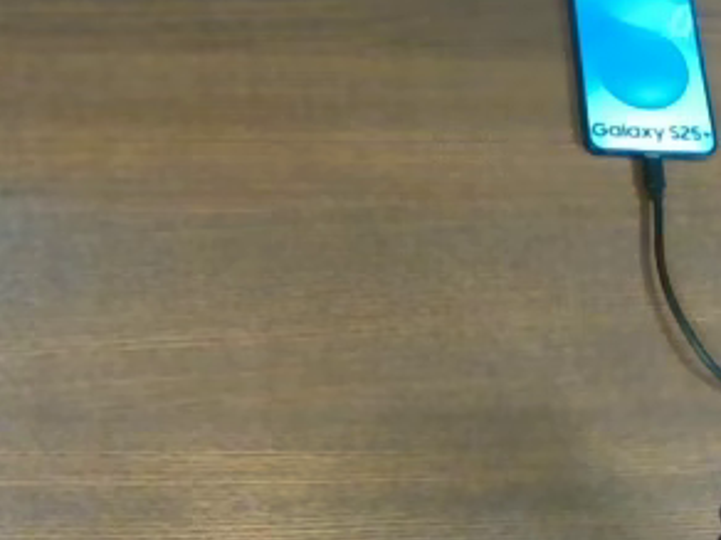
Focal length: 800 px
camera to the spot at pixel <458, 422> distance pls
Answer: Estimated at 39.4 cm.
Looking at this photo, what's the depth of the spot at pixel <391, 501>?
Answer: Around 37.8 cm.
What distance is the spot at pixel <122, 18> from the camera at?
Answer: Close to 44.4 cm.
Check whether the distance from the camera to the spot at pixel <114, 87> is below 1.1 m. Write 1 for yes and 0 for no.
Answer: 1
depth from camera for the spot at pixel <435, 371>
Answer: Around 40.0 cm.
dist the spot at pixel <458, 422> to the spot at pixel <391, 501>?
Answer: Roughly 5.0 cm in a straight line.
